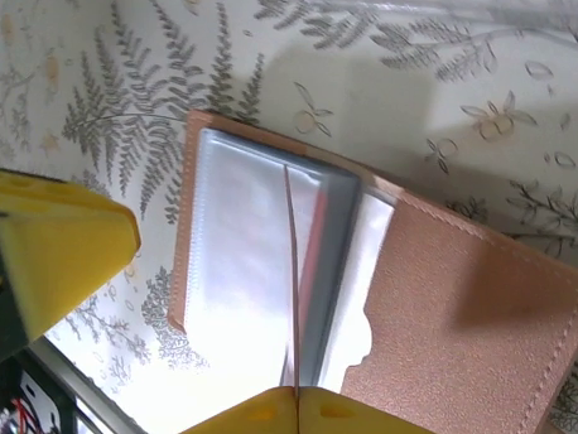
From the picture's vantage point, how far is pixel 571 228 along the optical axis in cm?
12.5

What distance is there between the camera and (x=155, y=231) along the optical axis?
244 mm

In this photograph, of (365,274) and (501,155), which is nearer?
(501,155)

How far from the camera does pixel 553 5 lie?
0.118 meters

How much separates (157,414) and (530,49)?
257 mm

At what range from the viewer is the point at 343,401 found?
82 millimetres

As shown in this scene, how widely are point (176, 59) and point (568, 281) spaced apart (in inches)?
6.64

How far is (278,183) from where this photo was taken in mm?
167

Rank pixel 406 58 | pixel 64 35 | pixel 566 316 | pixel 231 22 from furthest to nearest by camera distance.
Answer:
pixel 64 35
pixel 231 22
pixel 406 58
pixel 566 316

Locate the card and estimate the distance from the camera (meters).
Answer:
(294, 288), 0.166 meters

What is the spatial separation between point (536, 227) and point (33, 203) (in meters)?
0.141

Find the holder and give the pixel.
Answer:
(477, 313)

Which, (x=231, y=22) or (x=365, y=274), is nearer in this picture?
(x=365, y=274)

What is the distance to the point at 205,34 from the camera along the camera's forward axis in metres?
0.195

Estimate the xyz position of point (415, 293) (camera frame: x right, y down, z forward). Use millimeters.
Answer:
(37, 22, 142)

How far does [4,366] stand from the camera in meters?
0.389

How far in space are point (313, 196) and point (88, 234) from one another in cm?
6.9

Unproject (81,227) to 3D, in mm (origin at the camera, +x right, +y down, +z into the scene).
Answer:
(-59, 3, 141)

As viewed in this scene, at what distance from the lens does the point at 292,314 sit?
0.568 ft
